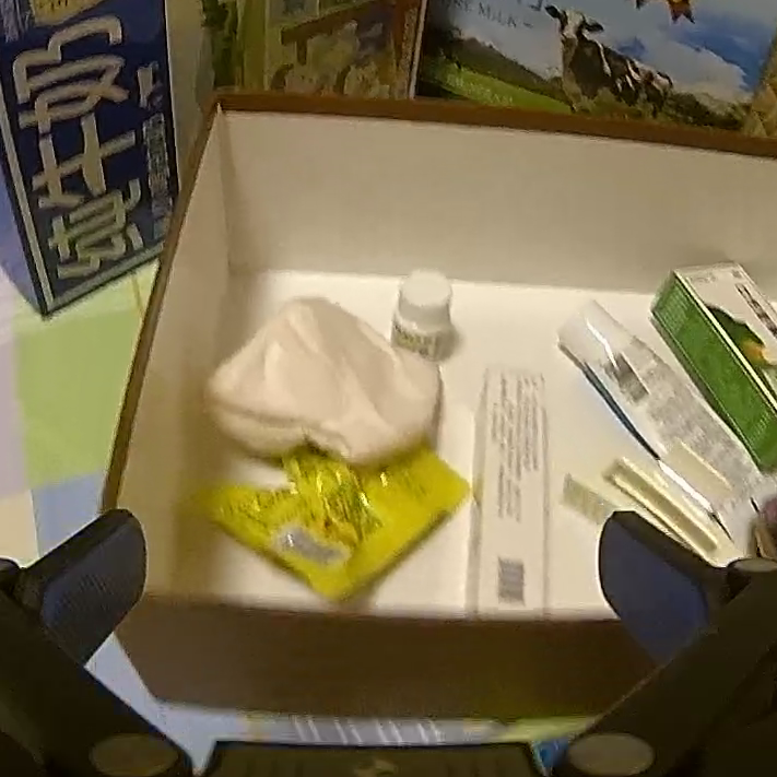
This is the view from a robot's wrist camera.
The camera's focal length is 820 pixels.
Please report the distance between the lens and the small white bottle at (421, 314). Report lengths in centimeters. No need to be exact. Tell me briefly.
The small white bottle at (421, 314) lies at roughly 38 centimeters from the camera.
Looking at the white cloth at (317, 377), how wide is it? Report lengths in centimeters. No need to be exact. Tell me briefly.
Side to side, the width of the white cloth at (317, 377) is about 8 centimeters.
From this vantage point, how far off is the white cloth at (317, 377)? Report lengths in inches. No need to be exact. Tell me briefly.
From where the picture was taken, the white cloth at (317, 377) is about 13 inches away.
